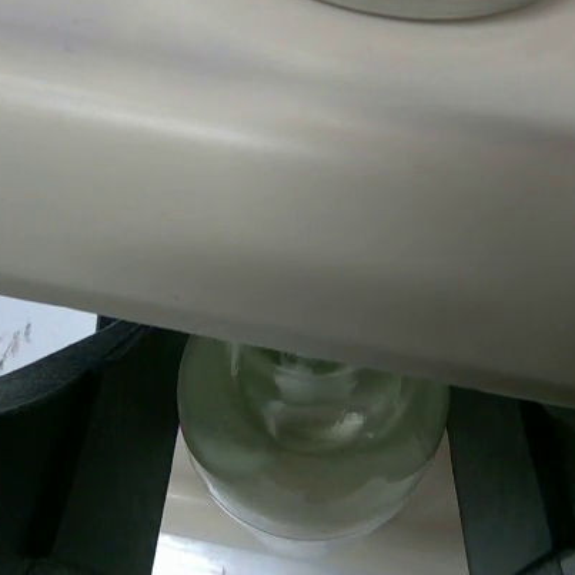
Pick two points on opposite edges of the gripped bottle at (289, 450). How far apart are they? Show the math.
Actual span ≈ 5.2 cm
Opposite edges: (181, 429), (421, 477)
Span in the image = √((421 - 181)² + (477 - 429)²) = 245 px
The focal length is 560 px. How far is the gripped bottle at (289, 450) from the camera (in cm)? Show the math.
Distance = focal length × actual span / span in the image = 560 × 5.2 / 245 = 11.9 cm
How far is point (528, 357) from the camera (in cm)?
5.5
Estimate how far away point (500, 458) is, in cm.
8.7
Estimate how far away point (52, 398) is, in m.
0.07
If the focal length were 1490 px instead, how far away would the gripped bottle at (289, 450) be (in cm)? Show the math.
Distance = focal length × actual span / span in the image = 1490 × 5.2 / 245 = 31.6 cm
